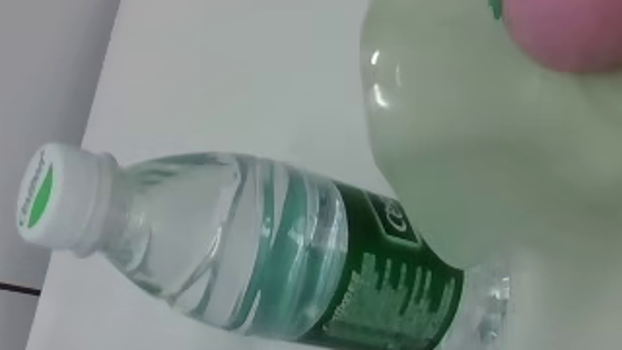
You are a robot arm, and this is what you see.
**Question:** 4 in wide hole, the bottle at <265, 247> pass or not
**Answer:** yes

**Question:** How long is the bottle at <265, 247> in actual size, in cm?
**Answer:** About 17.7 cm.

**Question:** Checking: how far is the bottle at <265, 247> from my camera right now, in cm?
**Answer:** The camera is 37.5 cm from the bottle at <265, 247>.

